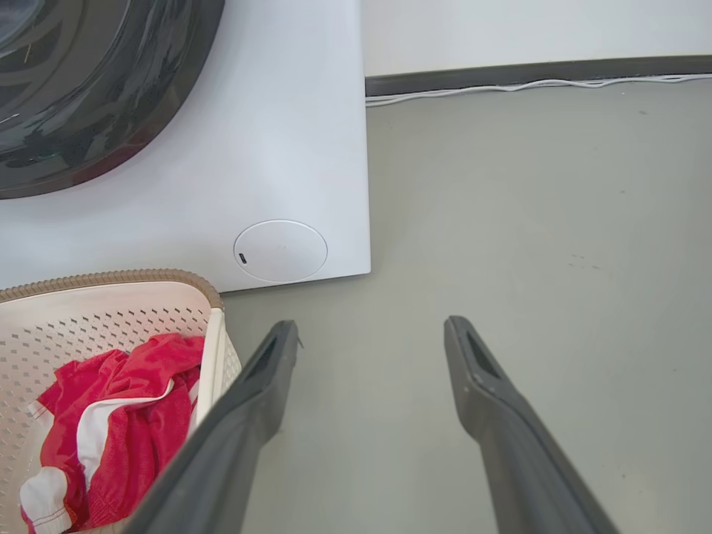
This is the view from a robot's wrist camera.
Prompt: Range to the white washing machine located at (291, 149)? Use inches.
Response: 15 in.

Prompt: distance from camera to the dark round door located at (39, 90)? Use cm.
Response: 29 cm.

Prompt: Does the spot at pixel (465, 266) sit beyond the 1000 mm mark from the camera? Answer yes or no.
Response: No.

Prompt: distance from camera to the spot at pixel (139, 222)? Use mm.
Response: 422 mm.

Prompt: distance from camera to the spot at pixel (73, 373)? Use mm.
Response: 440 mm.

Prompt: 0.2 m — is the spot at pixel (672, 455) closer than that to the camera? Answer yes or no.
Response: No.

